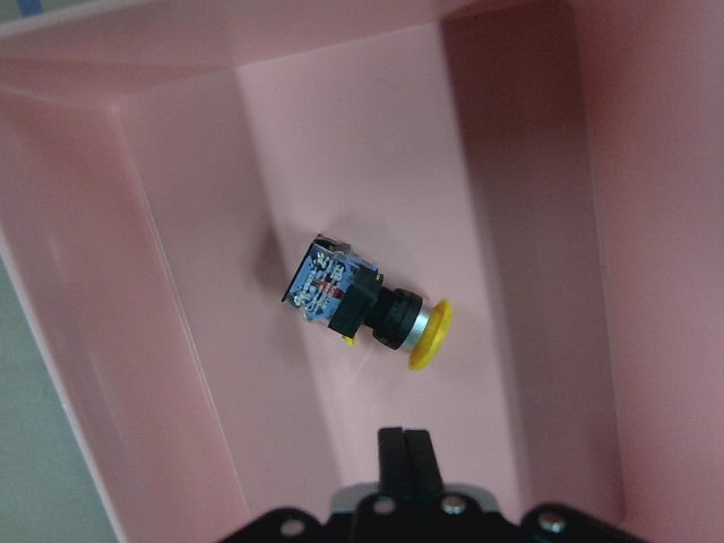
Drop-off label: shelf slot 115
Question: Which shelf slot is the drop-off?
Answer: Slot 115

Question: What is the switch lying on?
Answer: The bottom of a pink bin

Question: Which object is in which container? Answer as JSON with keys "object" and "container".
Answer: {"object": "push-button switch", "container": "pink bin"}

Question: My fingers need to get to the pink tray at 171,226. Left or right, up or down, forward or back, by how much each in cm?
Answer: That's 10.9 cm to the left, 7.0 cm up and 10.9 cm forward.

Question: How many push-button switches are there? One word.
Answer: One

